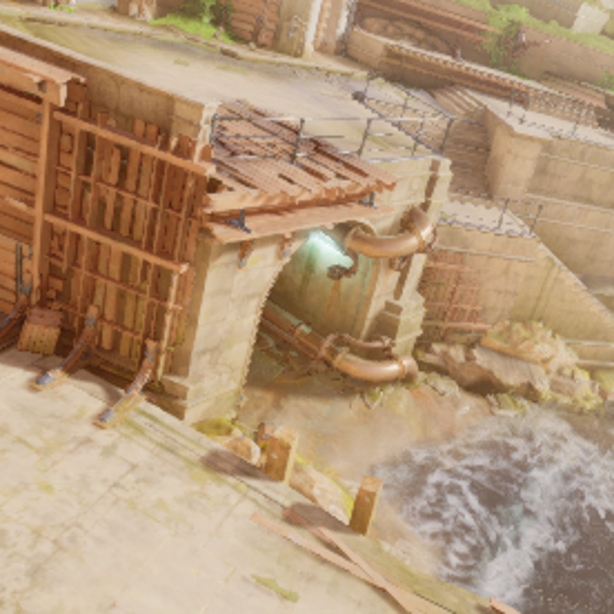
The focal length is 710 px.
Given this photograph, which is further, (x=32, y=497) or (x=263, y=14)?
(x=263, y=14)

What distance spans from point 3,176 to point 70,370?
11.9 ft

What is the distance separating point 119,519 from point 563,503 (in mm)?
11647

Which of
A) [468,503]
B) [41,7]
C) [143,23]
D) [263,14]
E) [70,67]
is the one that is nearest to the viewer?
[70,67]

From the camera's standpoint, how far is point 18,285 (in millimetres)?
14547

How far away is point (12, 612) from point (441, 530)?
9.24 m

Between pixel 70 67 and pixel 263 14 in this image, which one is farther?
pixel 263 14

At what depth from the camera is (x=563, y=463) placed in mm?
19464

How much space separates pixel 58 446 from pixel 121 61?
978cm

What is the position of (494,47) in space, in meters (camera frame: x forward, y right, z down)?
(27.62, 7.67, -10.53)

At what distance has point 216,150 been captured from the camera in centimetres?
1368

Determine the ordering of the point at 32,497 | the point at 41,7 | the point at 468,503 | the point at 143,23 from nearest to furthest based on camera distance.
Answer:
the point at 32,497 → the point at 468,503 → the point at 41,7 → the point at 143,23

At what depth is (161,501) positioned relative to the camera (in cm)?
1252

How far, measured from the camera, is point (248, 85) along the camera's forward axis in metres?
19.4

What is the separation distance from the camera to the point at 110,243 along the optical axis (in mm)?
13434

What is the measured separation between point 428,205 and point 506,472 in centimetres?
750

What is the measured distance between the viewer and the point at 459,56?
2685 cm

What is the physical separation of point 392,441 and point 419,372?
298cm

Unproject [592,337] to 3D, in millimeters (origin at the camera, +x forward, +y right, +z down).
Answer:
(22539, 9641, 1019)

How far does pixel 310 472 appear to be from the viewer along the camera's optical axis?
589 inches

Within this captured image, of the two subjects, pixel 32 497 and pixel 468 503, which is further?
pixel 468 503

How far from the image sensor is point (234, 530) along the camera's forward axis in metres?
12.5

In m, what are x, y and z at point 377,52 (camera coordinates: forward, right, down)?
(25.73, 2.69, -9.30)
